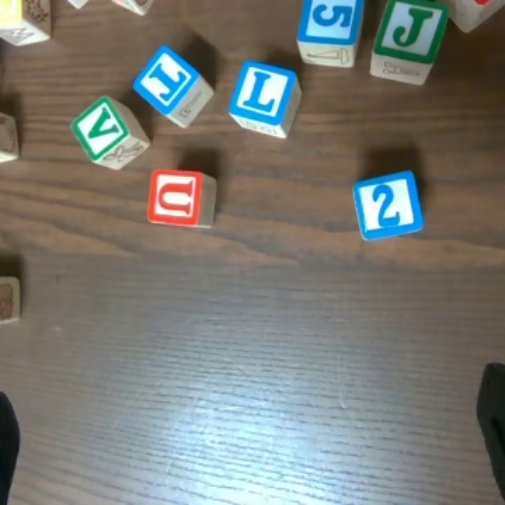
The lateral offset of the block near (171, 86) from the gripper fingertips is 1.3 inches to the left.
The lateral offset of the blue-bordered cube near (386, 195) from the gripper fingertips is 3.0 inches to the right.
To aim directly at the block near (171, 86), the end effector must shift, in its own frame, up.
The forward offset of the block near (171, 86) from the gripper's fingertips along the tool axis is 7.7 inches.
